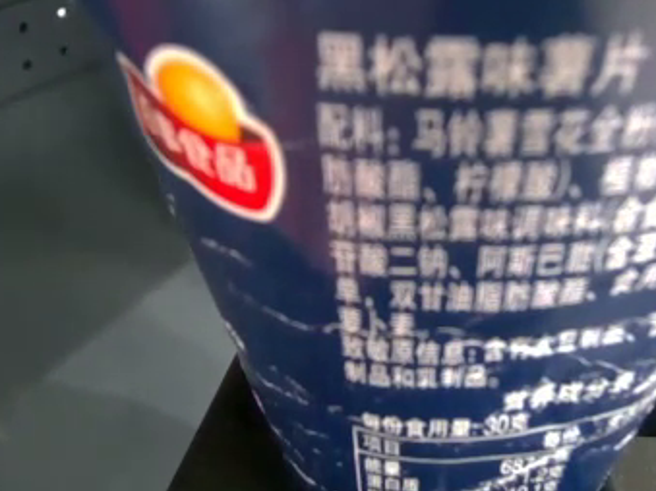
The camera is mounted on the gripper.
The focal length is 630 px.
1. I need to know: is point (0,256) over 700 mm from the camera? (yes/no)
No
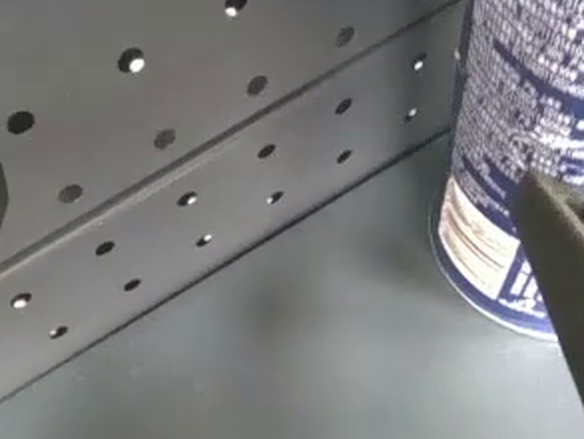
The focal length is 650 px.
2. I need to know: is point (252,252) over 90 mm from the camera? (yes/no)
Yes
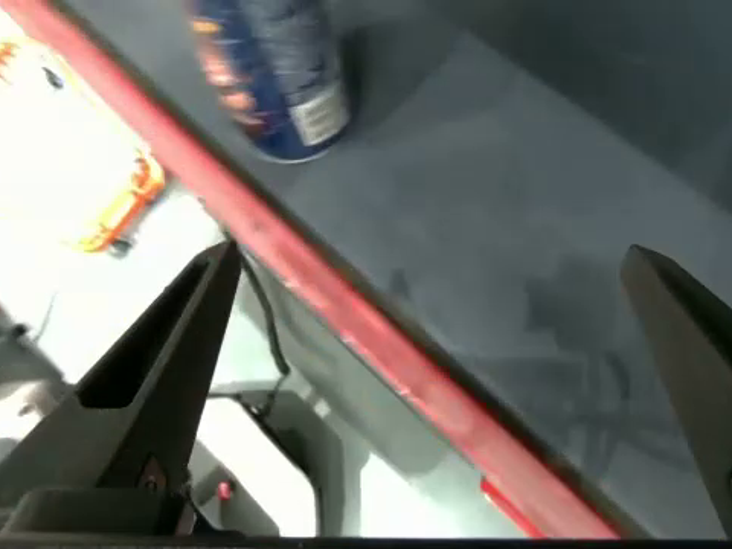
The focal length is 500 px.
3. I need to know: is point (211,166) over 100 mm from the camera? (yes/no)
Yes
